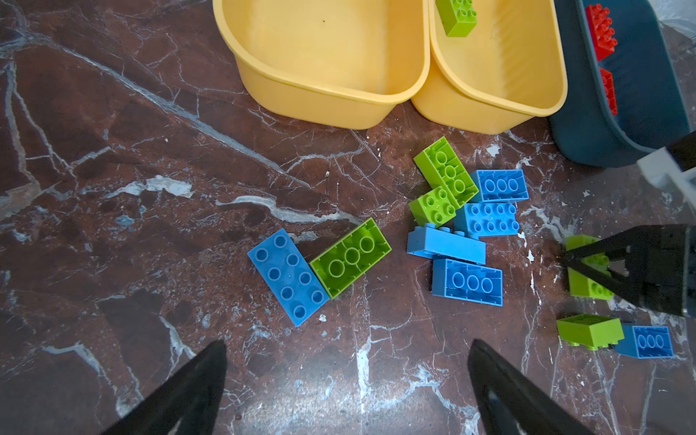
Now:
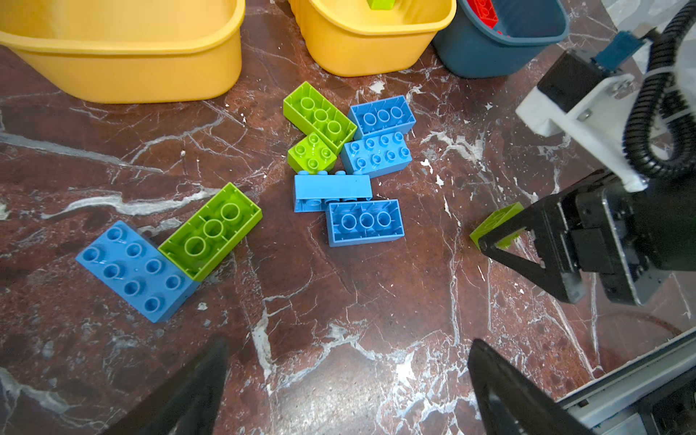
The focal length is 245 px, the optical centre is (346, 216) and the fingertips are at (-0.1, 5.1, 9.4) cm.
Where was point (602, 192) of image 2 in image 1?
out of view
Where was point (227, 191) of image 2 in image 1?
[367, 225]
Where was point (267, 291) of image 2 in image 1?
[374, 320]
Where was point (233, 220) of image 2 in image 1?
[368, 253]
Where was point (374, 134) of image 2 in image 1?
[492, 201]
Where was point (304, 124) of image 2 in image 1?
[434, 176]
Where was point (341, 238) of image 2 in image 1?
[450, 294]
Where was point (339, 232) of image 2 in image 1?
[450, 287]
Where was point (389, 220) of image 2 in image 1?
[490, 287]
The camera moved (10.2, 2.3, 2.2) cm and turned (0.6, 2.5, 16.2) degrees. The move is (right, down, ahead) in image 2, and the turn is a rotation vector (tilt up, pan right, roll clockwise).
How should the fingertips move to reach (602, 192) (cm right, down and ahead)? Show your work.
Match in image 1: out of view, so can't triangulate
Estimated depth ~ 13.9 cm
Right of the camera = (x - centre x) * depth / focal length = (602 - 346) * 13.9 / 245 = 14.5 cm
Down from the camera = (y - centre y) * depth / focal length = (192 - 216) * 13.9 / 245 = -1.4 cm
From the fingertips = (right, down, depth) - fingertips = (14.5, -1.4, 13.9) - (-0.1, 5.1, 9.4) = (14.6, -6.5, 4.5) cm
Between the fingers? no
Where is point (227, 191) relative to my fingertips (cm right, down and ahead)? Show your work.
Match in image 1: (367, 225)
Lens distortion: small
With the camera's turn undone = (367, 225) rotated by (-0.6, -2.5, -16.2) degrees = (358, 223)
Shift in x = 358 - 227 = 131 px
Pixels from centre = 358 - 346 = 12 px
Depth = (focal length * move right - pixels from centre * move ahead) / shift = (245 * 10.2 - 12 * 2.2) / 131 = (2499 - 26.4) / 131 = 2472.6 / 131 = 18.9 cm
Right of the camera ~ -9.3 cm
Down from the camera ~ -1.8 cm
From the fingertips = (right, down, depth) - fingertips = (-9.3, -1.8, 18.9) - (-0.1, 5.1, 9.4) = (-9.2, -6.9, 9.5) cm
Between the fingers? no
